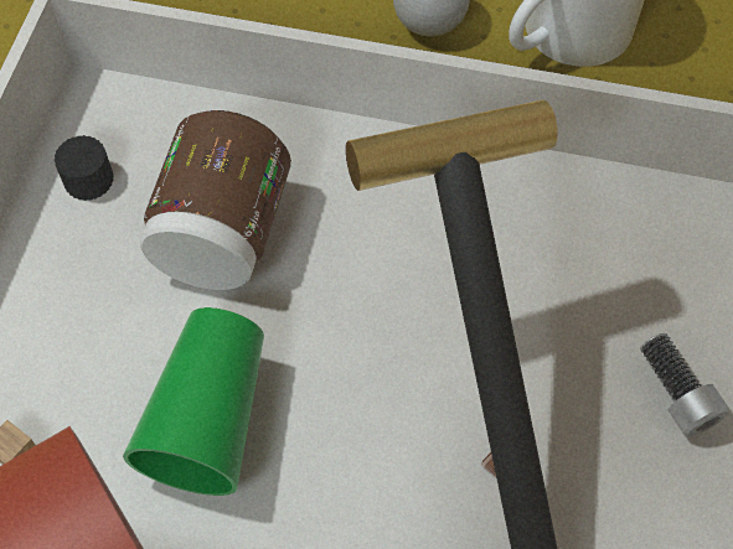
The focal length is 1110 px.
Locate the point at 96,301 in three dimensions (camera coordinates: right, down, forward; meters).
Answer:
(-0.180, 0.018, 0.733)

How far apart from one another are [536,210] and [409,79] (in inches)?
4.89

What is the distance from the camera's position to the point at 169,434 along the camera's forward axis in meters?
0.62

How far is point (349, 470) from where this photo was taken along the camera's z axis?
679 mm

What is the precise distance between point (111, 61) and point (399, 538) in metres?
0.41

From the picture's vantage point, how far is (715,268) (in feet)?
2.46

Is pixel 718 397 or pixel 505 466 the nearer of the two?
pixel 505 466

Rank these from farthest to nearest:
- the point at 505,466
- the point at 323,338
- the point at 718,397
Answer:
the point at 323,338
the point at 718,397
the point at 505,466

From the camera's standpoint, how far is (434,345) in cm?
72.0

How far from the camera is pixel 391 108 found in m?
0.79

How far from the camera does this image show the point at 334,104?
80.3cm

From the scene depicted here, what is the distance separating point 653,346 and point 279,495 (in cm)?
24.7

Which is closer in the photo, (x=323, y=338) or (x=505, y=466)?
(x=505, y=466)

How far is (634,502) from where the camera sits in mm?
671

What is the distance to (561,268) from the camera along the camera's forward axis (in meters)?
0.75

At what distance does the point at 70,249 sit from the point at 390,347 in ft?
0.75

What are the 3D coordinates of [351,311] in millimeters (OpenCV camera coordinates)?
(-10, 24, 731)
